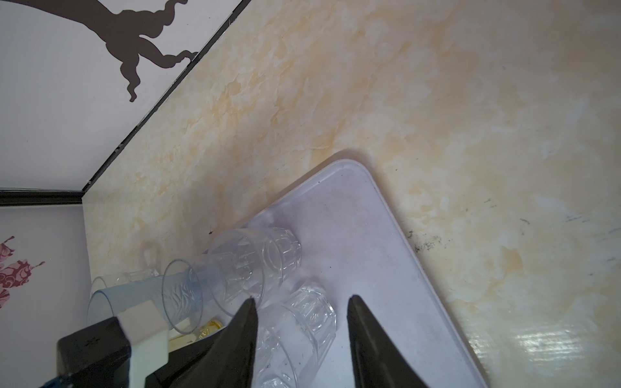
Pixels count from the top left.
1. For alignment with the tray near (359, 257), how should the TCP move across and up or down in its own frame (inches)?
Go 2.7 in right and 3.7 in down.
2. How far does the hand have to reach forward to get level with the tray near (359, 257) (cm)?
12.5 cm more.
